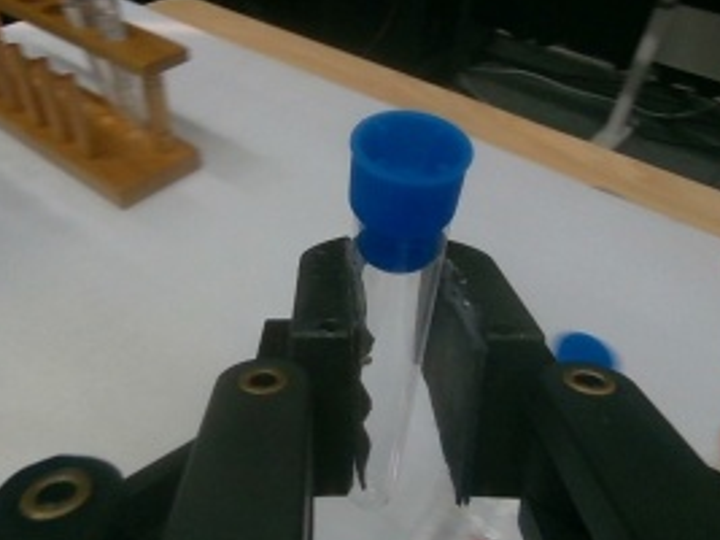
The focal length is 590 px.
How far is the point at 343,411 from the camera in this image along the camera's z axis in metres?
0.077

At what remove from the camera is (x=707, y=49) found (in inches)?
59.00

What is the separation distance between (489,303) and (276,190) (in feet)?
1.055

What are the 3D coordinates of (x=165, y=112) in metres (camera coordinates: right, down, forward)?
(-0.125, -0.101, 0.368)

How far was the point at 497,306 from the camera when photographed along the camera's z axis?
0.265 feet

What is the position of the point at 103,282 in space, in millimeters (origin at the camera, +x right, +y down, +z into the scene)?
(-141, 7, 316)

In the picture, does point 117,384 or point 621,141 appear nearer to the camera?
point 117,384

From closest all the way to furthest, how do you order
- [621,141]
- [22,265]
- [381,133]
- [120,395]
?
[381,133], [120,395], [22,265], [621,141]

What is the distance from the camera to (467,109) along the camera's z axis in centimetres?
53.4

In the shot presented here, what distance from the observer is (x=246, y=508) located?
1.96 inches

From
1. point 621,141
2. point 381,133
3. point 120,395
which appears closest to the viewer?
point 381,133

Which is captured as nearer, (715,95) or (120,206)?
(120,206)

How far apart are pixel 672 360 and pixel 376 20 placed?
145.7cm

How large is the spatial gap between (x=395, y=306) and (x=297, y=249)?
10.78 inches

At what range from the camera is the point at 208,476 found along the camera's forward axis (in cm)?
5.3

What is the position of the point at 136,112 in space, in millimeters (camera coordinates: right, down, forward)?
(-149, -105, 382)

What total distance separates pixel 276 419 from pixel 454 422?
33mm

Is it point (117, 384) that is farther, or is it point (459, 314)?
point (117, 384)

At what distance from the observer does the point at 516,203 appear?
40.0 centimetres

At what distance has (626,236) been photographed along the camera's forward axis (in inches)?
15.08

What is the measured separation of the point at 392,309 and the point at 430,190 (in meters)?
0.021

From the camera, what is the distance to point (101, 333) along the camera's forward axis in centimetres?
29.0

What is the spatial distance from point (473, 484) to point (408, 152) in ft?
0.157
